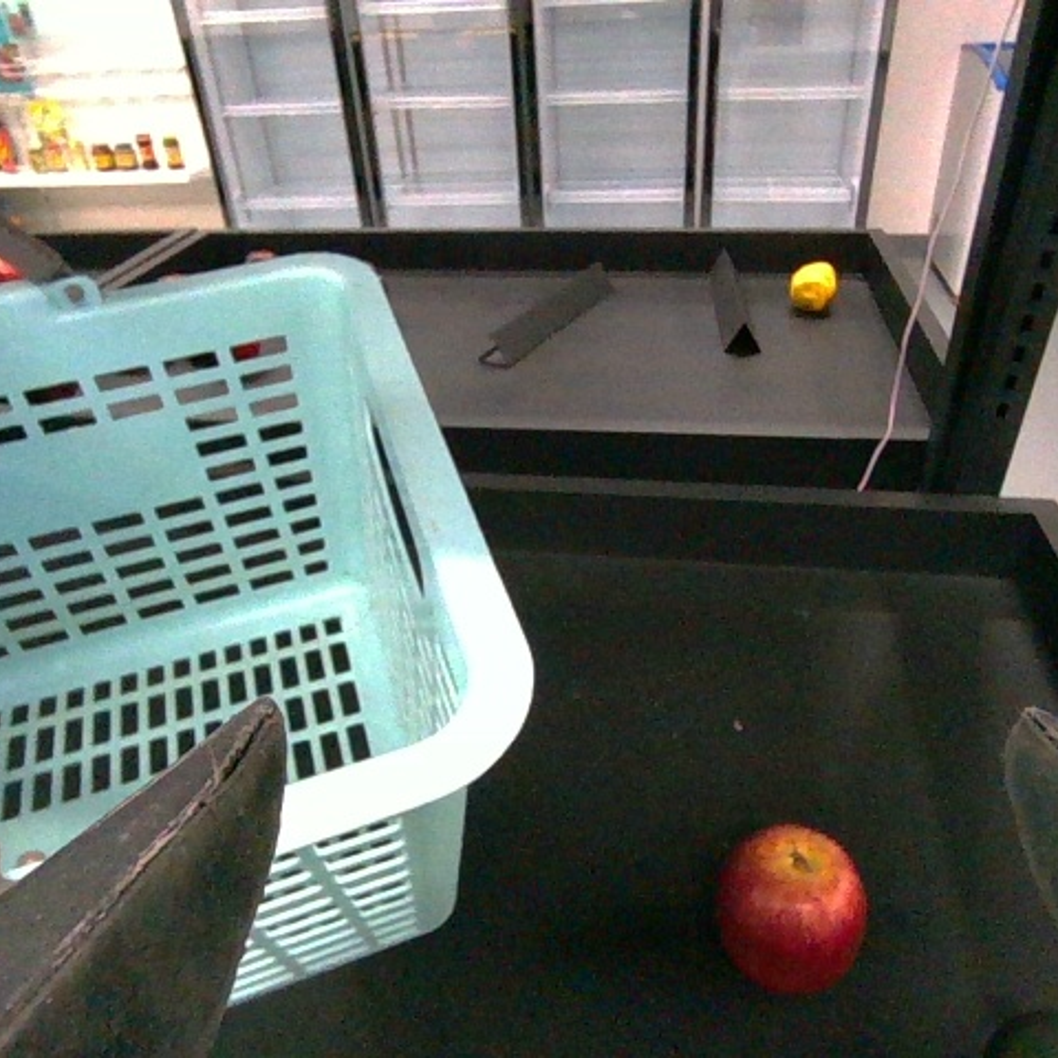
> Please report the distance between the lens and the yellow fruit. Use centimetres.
approx. 128.1 cm
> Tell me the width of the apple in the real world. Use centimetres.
approx. 8.0 cm
